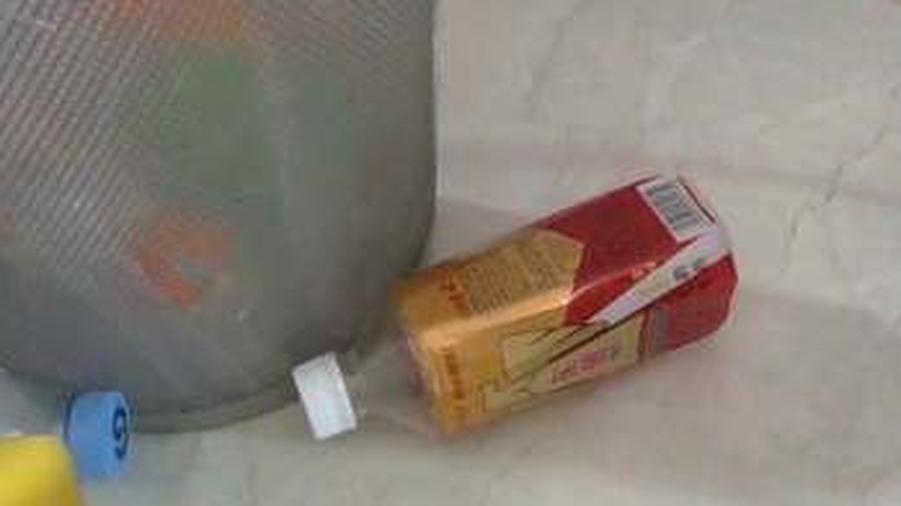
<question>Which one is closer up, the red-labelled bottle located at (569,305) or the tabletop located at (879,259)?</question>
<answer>red-labelled bottle</answer>
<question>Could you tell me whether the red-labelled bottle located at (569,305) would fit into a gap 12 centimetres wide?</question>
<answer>Yes.</answer>
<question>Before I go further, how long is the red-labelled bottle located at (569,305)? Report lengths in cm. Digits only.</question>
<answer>17.8</answer>
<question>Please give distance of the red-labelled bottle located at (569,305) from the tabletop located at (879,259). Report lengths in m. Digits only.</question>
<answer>0.182</answer>
